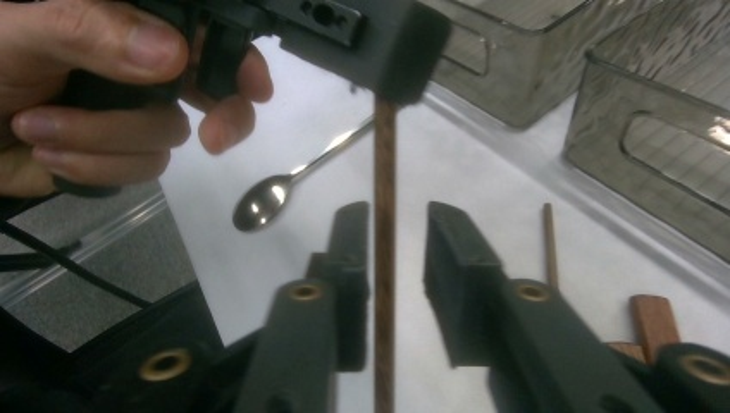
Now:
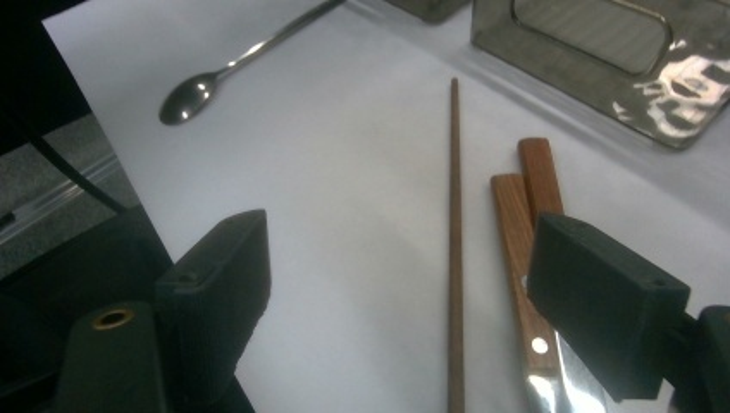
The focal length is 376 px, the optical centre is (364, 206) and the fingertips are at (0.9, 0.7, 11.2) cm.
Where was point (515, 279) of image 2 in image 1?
out of view
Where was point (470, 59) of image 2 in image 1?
[563, 177]
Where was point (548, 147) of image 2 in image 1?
[669, 310]
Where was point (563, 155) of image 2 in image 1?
[687, 318]
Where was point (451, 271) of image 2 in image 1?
out of view
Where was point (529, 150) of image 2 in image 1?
[646, 313]
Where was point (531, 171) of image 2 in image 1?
[651, 345]
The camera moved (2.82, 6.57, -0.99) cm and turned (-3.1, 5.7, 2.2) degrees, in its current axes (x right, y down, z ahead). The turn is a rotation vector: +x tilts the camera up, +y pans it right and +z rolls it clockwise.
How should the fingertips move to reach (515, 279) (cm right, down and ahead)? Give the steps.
Match in image 1: out of view, so can't triangulate
Depth ≈ 16.2 cm
Right of the camera = (x − centre x) × depth ÷ focal length = (515 − 364) × 16.2 ÷ 376 = 6.5 cm
Down from the camera = (y − centre y) × depth ÷ focal length = (279 − 206) × 16.2 ÷ 376 = 3.1 cm
From the fingertips = (right, down, depth) − fingertips = (6.5, 3.1, 16.2) − (0.9, 0.7, 11.2) = (5.6, 2.4, 5.0) cm
Between the fingers? no
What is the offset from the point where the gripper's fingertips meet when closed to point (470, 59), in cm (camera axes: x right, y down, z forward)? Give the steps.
Match in image 1: (563, 177)
Lens distortion: small
Without the rotation = (563, 177) rotated by (3.1, -5.7, -2.2) degrees = (517, 152)
Shift in y = 152 − 59 = 93 px
Pixels from centre = 152 − 206 = -54 px
Depth = (focal length × move down − pixels from centre × move ahead) ÷ shift = (376 × 6.57 − (-54) × (-0.99)) ÷ 93 = (2470.32 − 53.46) ÷ 93 = 2416.86 ÷ 93 = 26.0 cm
Right of the camera ≈ 7.4 cm
Down from the camera ≈ -10.3 cm
From the fingertips = (right, down, depth) − fingertips = (7.4, -10.3, 26.0) − (0.9, 0.7, 11.2) = (6.5, -11.0, 14.8) cm
Between the fingers? no
